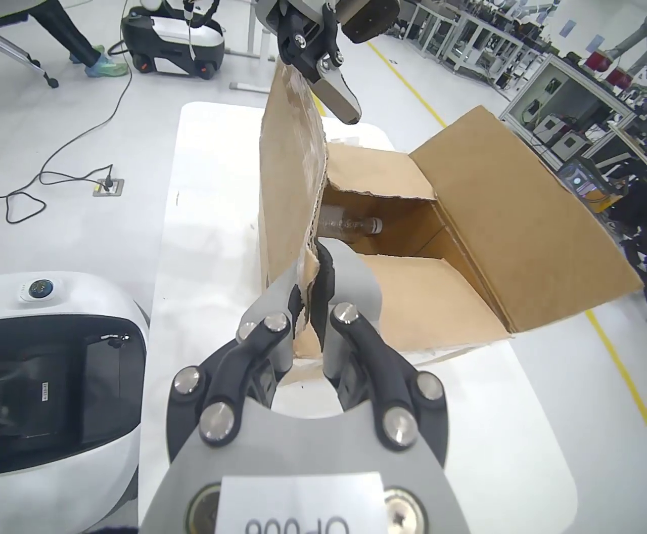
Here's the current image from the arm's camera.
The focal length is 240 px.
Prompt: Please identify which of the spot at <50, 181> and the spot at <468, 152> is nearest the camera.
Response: Between the spot at <50, 181> and the spot at <468, 152>, the lens is nearest to the spot at <468, 152>.

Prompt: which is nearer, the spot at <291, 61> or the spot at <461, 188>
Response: The spot at <291, 61> and the spot at <461, 188> differ in depth, and the closer of them is the spot at <291, 61>.

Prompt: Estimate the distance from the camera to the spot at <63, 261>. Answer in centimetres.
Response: The spot at <63, 261> appears at a camera distance of 87.2 cm.

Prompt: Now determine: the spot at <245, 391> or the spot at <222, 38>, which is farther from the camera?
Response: Of the spot at <245, 391> and the spot at <222, 38>, the more distant from the viewpoint is the spot at <222, 38>.

